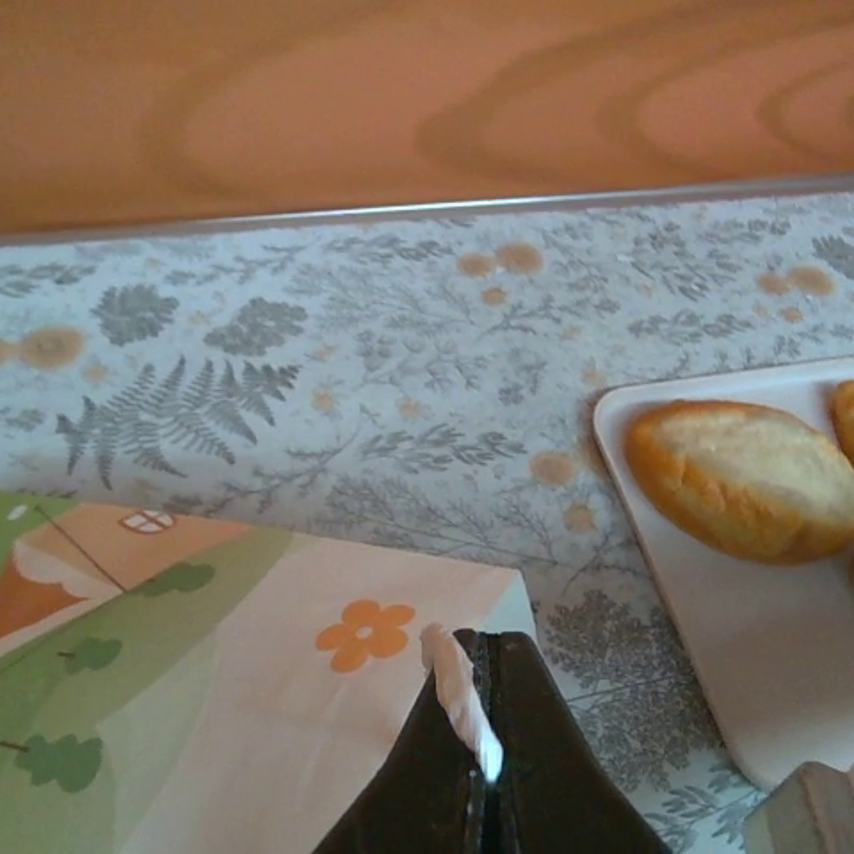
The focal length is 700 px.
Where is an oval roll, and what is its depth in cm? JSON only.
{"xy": [741, 475], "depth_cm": 40.1}
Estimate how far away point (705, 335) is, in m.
0.549
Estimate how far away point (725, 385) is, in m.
0.505
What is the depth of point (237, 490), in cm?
42.1
